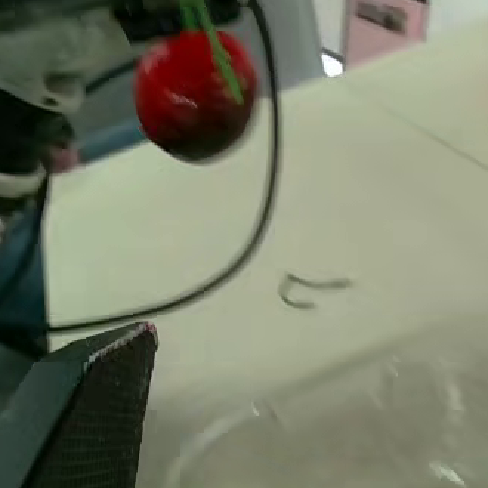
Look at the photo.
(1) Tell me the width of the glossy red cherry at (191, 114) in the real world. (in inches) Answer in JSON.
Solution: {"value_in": 1.2}
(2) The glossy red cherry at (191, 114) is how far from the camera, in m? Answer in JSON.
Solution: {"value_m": 0.148}
